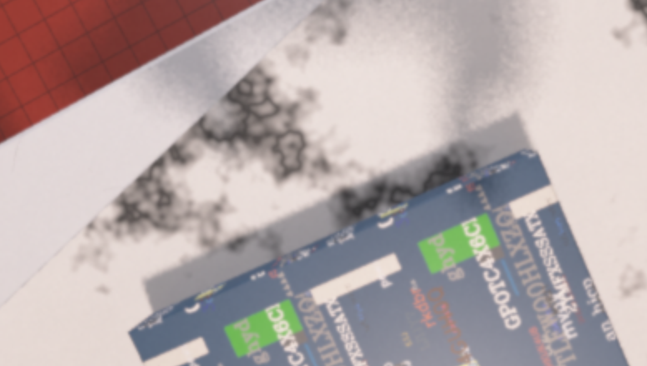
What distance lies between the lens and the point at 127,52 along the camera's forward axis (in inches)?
40.73

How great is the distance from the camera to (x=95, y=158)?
0.312 meters

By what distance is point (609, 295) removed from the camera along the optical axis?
296mm

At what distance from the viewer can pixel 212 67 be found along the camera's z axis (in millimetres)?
305

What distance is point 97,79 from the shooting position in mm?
1040

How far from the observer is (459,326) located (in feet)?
0.890

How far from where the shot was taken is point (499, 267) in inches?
10.59
